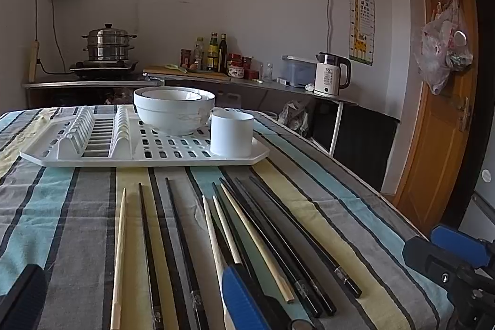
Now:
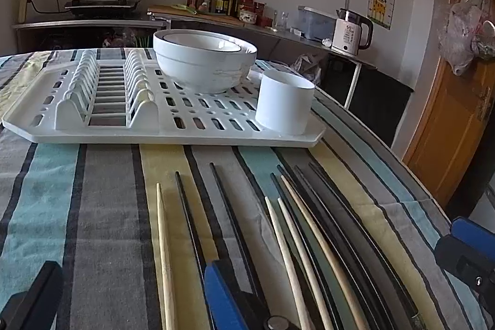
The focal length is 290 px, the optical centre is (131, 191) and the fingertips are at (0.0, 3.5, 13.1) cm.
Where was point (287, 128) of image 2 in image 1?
[233, 152]
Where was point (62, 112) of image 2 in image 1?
[63, 148]
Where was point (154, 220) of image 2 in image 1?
[118, 207]
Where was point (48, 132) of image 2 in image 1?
[52, 160]
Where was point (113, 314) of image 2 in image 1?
[84, 251]
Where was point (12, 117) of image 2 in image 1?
[27, 152]
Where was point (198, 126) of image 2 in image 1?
[161, 156]
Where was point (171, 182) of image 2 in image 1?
[134, 189]
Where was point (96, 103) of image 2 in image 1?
[89, 144]
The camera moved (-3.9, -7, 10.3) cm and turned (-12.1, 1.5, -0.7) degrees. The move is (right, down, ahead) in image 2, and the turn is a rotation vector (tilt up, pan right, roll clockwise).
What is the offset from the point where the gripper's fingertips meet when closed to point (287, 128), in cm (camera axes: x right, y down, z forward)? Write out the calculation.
In image 1: (233, 152)
Lens distortion: too large to triangulate
Depth ~ 29.7 cm
Right of the camera ~ 18.1 cm
Down from the camera ~ -7.3 cm
Offset = (right, down, depth) - fingertips = (18.1, -7.3, 29.7) - (0.0, 3.5, 13.1) = (18.1, -10.8, 16.6) cm
Between the fingers? no
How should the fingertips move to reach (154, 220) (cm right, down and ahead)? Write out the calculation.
In image 1: (118, 207)
Lens distortion: small
With the camera's turn undone = (118, 207) rotated by (12.1, -1.5, 0.7) degrees = (110, 145)
Parallax in y = 145 - 220 = -75 px
Pixels from centre = 145 - 191 = -46 px
Depth = (focal length * move down - pixels from centre * move ahead) / parallax = (290 * (-7) - (-46) * 10.3) / (-75) = (-2030 - (-473.8)) / (-75) = -1556.2 / (-75) = 20.7 cm
Right of the camera = (x - centre x) * depth / focal length = (154 - 131) * 20.7 / 290 = 1.6 cm
Down from the camera = (y - centre y) * depth / focal length = (220 - 191) * 20.7 / 290 = 2.1 cm
Offset = (right, down, depth) - fingertips = (1.6, 2.1, 20.7) - (0.0, 3.5, 13.1) = (1.6, -1.4, 7.6) cm
Between the fingers? no
